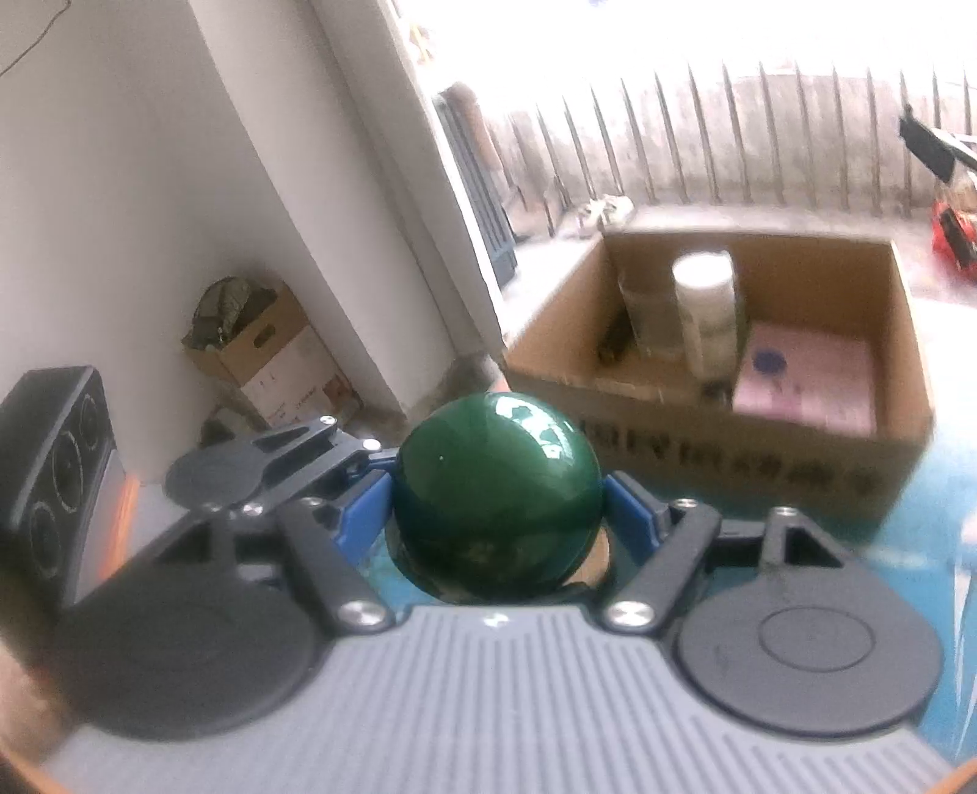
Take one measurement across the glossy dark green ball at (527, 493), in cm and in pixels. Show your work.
Actual span ≈ 6.0 cm
Endpoints: (392, 504), (604, 488)
Span in pixels = √((604 − 392)² + (504 − 488)²) = 213 px
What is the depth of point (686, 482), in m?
0.32
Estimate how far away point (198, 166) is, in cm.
104.0
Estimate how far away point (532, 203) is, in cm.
222.0
